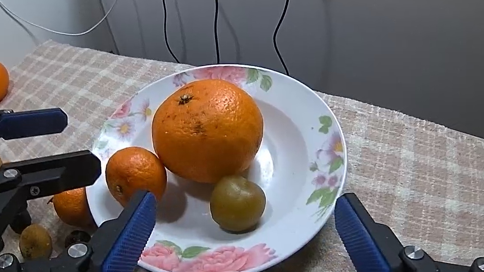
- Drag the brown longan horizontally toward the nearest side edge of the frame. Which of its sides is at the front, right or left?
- Left.
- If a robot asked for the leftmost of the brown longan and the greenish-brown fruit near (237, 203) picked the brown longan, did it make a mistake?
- No.
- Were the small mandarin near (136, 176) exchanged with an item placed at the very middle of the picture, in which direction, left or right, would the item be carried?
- Left.
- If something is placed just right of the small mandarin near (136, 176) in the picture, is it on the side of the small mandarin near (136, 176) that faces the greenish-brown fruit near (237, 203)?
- Yes.
